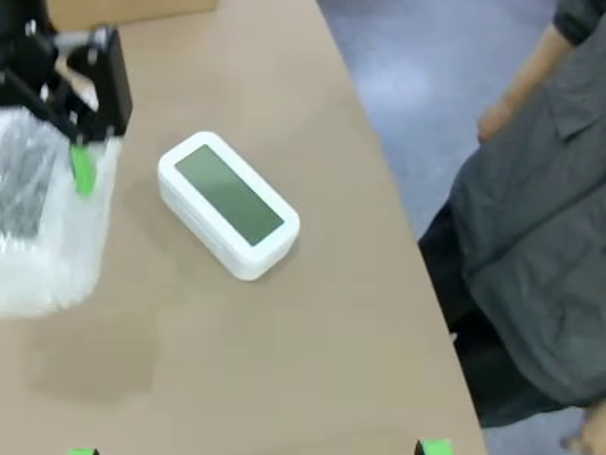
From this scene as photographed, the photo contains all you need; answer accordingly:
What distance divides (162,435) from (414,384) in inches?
9.12

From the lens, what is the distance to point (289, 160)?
598 millimetres

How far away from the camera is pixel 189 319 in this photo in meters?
0.50

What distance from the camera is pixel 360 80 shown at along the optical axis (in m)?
1.91

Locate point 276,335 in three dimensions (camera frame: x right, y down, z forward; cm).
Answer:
(-2.3, 9.6, 51.1)

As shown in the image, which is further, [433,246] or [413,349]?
[433,246]

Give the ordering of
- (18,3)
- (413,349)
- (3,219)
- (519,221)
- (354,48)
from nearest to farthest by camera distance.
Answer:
(18,3), (3,219), (413,349), (519,221), (354,48)

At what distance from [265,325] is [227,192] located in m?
0.12

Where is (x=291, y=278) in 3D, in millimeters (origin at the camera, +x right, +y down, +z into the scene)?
(-11, 47, 538)

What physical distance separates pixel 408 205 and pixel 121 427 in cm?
137.7

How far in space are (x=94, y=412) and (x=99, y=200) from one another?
21.7 cm

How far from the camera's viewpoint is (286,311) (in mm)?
523

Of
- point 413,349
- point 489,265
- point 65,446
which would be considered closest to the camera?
point 65,446

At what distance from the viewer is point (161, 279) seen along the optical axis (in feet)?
1.69

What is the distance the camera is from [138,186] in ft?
1.81

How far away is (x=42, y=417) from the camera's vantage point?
1.431 feet

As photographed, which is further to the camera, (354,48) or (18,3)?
(354,48)

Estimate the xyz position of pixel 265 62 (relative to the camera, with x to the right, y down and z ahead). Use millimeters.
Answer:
(-40, -192, 655)

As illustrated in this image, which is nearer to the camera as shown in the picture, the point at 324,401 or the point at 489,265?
the point at 324,401

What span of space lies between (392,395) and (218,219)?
0.728 ft

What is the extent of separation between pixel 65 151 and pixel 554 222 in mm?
469

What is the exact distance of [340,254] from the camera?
1.836 ft

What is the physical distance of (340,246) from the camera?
56.3 cm
